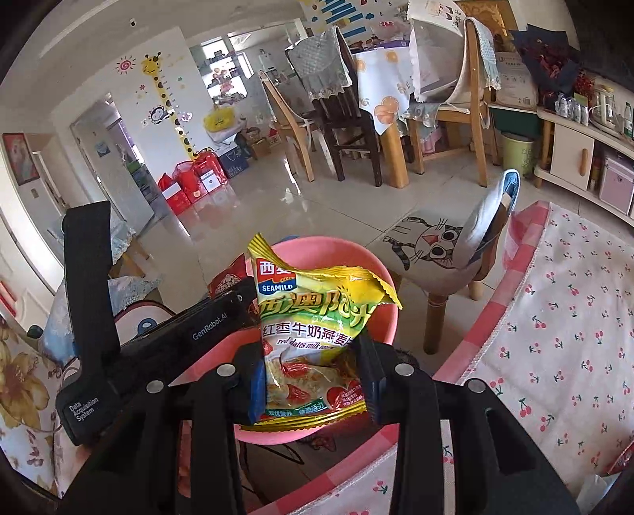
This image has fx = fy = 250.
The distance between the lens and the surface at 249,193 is 2.10 m.
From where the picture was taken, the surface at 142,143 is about 2.13 m away.
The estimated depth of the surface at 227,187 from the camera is 2.52 m.
